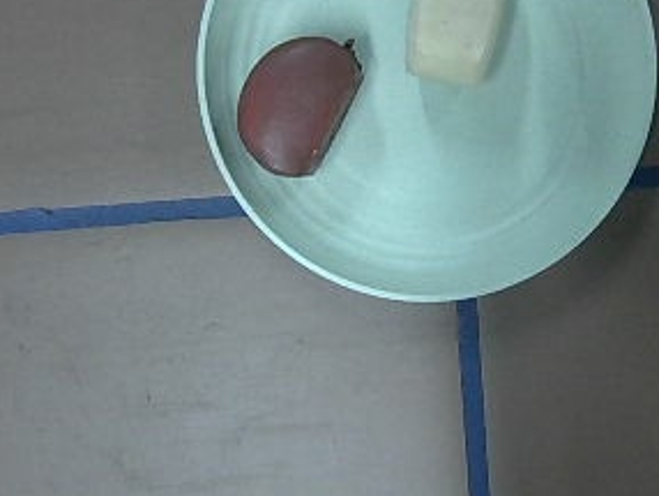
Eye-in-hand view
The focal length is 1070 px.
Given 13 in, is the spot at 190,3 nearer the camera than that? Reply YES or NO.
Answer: NO.
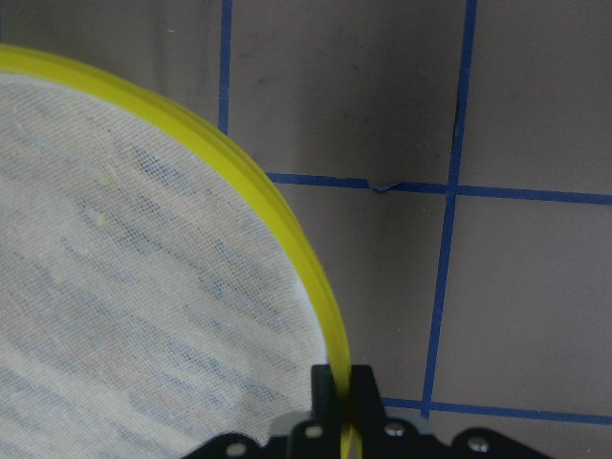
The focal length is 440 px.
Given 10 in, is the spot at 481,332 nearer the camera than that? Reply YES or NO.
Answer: NO.
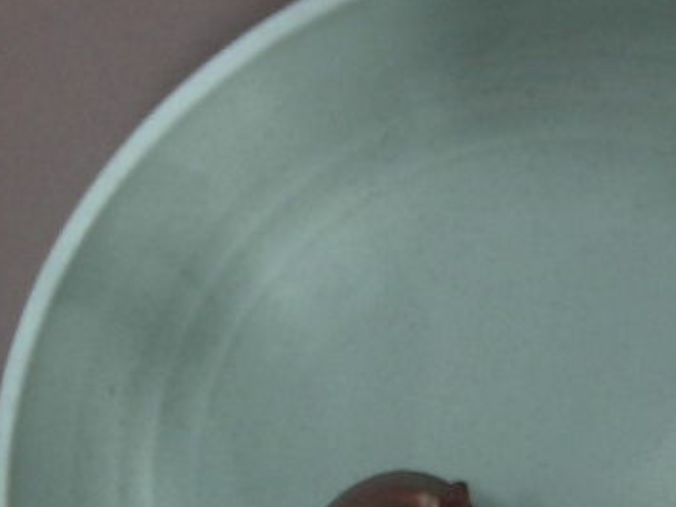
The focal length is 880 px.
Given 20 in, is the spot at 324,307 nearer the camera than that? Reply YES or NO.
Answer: YES.
